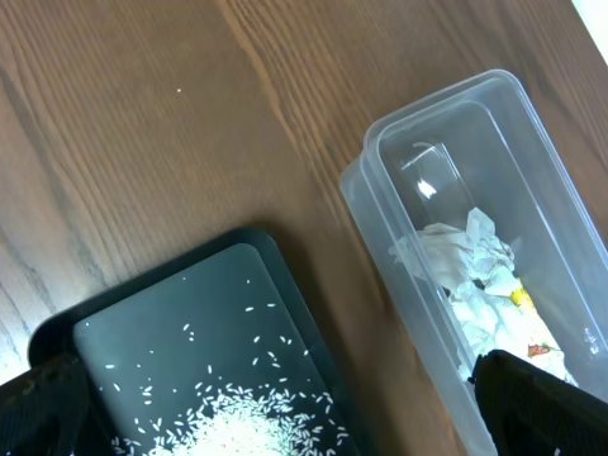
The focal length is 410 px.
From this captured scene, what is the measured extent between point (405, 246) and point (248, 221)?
0.444 ft

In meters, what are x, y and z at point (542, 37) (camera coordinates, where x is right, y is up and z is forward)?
(0.250, 0.200, 0.445)

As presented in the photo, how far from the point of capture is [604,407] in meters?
0.069

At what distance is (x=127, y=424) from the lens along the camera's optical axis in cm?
30.6

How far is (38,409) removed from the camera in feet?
0.242

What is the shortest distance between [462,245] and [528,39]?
0.251 metres

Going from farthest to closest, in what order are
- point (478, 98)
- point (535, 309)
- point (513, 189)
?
point (535, 309)
point (513, 189)
point (478, 98)

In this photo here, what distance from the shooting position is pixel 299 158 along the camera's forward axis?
1.203ft

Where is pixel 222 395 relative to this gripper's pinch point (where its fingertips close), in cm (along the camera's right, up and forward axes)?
(-5.9, -10.0, 23.0)

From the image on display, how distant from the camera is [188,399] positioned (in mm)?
318

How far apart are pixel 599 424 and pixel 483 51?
0.439 m

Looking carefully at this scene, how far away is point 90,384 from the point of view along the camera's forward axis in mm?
303

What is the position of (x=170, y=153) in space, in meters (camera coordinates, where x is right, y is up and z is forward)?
(-0.113, 0.062, 0.340)

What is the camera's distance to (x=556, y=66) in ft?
1.460

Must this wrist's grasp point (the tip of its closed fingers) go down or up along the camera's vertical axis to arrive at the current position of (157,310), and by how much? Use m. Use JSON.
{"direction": "down", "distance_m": 0.032}

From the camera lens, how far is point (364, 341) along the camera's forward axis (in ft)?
1.185

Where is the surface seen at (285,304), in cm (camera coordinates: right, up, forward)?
(-1.6, -6.4, 34.4)

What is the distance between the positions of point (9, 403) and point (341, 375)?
0.309 m

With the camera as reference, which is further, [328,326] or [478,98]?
[328,326]

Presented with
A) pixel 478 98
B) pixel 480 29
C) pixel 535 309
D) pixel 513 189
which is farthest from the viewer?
pixel 480 29

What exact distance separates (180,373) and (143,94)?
23.3cm

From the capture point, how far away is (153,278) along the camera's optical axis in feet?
1.051

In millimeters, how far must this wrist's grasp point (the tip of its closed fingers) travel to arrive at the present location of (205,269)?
248

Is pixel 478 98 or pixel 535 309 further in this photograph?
pixel 535 309

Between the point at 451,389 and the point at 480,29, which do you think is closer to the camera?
the point at 451,389

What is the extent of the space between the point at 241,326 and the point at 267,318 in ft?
0.075

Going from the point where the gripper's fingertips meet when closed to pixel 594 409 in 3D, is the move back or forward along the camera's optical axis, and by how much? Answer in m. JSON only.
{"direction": "back", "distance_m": 0.027}
